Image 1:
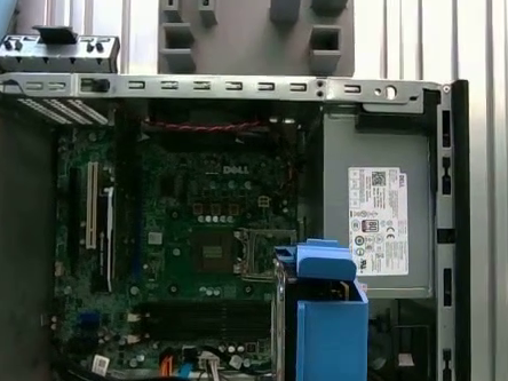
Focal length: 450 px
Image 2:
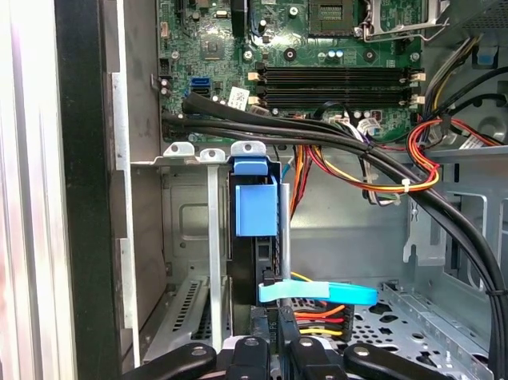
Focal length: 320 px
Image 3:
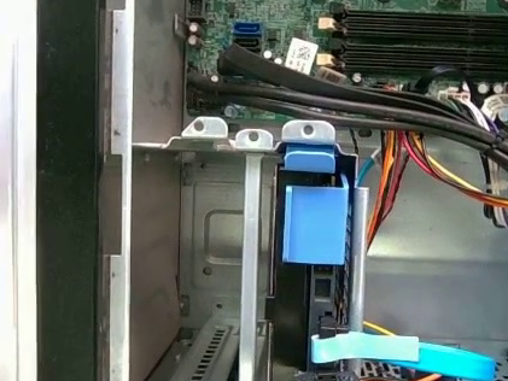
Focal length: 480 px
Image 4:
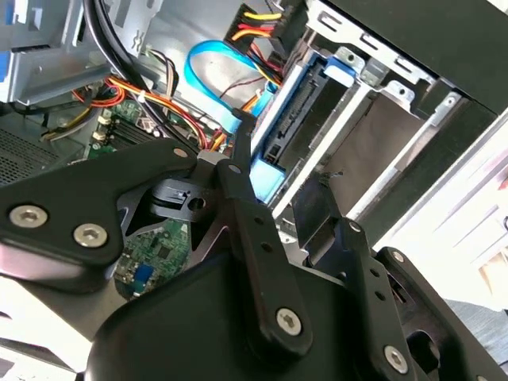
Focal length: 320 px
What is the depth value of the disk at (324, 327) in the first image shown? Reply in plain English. About 0.123 m.
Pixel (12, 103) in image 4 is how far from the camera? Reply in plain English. Close to 0.353 m.
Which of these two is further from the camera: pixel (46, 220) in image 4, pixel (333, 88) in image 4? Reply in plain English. I think pixel (333, 88) in image 4.
